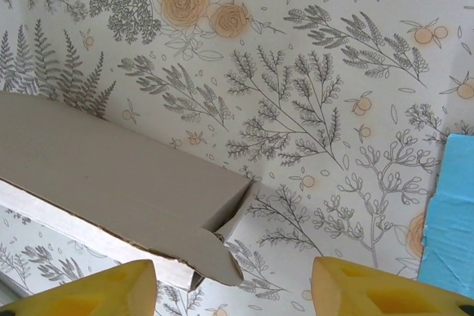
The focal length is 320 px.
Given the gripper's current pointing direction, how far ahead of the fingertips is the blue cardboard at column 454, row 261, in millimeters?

92 millimeters

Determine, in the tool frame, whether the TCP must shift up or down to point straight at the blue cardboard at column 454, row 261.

down

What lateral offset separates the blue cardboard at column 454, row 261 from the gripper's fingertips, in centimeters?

15.3 centimeters right

